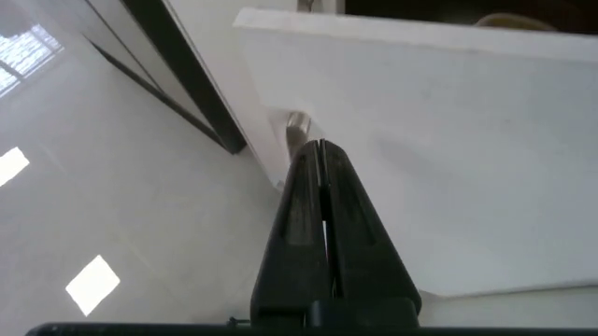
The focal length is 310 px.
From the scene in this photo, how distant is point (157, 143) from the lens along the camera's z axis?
1.079 metres

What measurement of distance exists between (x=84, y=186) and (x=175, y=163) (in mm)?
345

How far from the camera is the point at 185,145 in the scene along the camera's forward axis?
3.444 feet

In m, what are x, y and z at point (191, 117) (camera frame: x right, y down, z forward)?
(-0.347, -0.161, 1.003)

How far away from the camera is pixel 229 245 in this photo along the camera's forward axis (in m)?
0.868

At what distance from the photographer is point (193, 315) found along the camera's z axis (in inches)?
31.89

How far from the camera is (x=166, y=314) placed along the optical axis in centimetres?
82.4

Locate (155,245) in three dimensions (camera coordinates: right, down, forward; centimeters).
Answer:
(-42.3, 23.7, 91.3)

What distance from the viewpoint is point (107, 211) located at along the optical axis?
39.28 inches

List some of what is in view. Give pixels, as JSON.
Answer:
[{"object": "metal handle", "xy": [297, 126]}]

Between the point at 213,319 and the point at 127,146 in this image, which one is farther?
the point at 127,146

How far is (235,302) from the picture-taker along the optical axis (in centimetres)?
80.1

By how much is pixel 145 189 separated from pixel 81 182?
268 mm

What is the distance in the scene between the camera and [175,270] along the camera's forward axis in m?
0.870

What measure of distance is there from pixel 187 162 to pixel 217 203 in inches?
7.73

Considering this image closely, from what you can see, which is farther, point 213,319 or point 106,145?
point 106,145

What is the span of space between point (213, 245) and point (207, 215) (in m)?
0.095
